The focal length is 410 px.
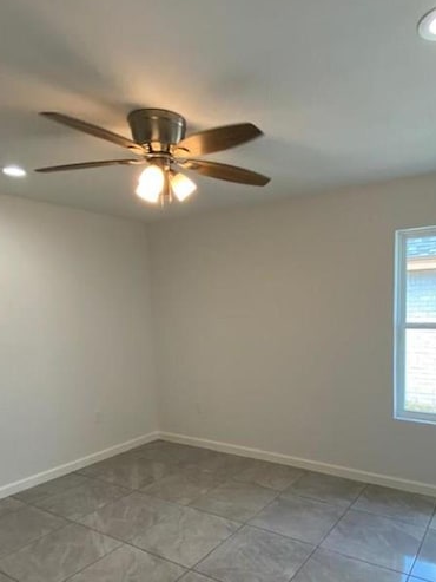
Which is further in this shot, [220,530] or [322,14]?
[220,530]

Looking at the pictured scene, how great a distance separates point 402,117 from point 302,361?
2.12 metres

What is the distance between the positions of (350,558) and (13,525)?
2.39m

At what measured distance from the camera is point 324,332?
3.45m

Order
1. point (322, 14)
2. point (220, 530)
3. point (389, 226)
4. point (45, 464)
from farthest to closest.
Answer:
point (45, 464) > point (389, 226) > point (220, 530) > point (322, 14)

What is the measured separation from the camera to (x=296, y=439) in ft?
11.8

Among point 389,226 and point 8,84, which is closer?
point 8,84

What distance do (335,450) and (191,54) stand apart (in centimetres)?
305

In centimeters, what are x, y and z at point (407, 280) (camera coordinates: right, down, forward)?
(153, -7, 314)

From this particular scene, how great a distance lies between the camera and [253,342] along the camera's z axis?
3.93 m

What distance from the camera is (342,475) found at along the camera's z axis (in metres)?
3.29

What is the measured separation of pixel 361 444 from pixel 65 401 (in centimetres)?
276

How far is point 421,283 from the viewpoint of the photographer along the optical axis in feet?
10.1

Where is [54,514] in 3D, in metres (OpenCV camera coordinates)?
(-1.22, 1.71, 3.07)

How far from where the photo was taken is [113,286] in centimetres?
448

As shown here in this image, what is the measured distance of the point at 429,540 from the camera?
226cm

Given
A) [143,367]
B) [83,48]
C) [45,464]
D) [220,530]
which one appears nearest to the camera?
[83,48]

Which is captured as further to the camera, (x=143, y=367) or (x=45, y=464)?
(x=143, y=367)

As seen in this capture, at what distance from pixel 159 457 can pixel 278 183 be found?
2.91 m

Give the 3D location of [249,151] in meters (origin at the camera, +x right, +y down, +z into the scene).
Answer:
(0.22, -0.83, 2.66)

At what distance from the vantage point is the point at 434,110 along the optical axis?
6.70 feet

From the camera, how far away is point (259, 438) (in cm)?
389

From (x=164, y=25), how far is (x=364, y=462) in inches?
126
